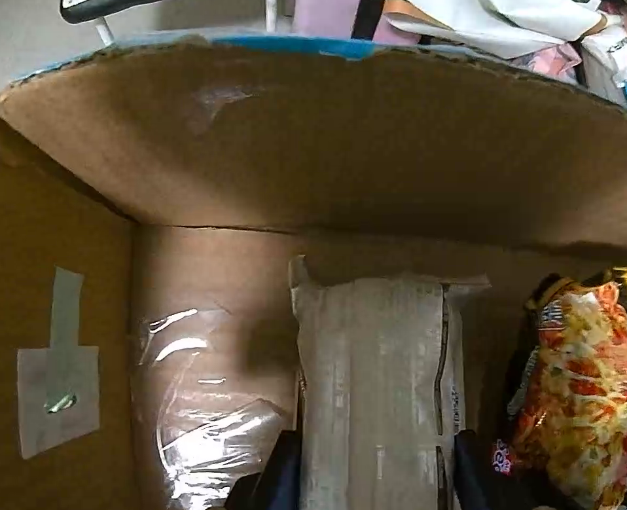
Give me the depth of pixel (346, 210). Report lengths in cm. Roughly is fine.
It's 14 centimetres away.

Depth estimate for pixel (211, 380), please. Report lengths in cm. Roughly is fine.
Around 15 centimetres.

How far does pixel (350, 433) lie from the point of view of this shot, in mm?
It's roughly 105 millimetres from the lens.

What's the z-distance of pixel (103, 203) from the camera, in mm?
Maybe 124 millimetres.

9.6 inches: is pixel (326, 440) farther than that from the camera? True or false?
False.

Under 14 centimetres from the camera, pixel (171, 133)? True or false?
True.

